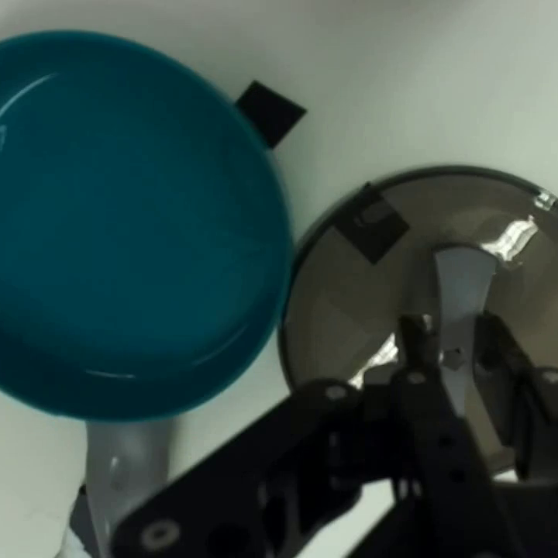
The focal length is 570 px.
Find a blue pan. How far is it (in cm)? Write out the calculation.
Position in the image: (94, 237)
Endpoints: (7, 393), (173, 61)
Apparent size = √((173 − 7)² + (393 − 61)²) = 371 px
True size ≈ 12.0 cm
Depth = focal length × true size / apparent size = 570 × 12.0 / 371 = 18.4 cm
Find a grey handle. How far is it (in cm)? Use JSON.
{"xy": [128, 450], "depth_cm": 20.1}
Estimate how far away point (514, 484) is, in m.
0.098
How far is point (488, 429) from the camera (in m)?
0.197
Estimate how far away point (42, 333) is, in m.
0.193
